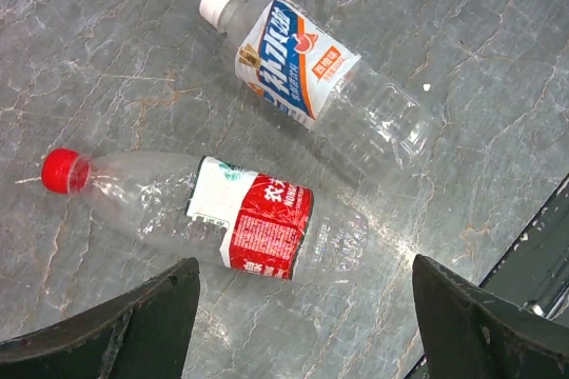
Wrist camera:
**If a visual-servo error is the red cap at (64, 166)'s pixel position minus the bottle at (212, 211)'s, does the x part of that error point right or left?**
Left

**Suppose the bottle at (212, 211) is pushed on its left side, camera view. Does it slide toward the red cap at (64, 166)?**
No

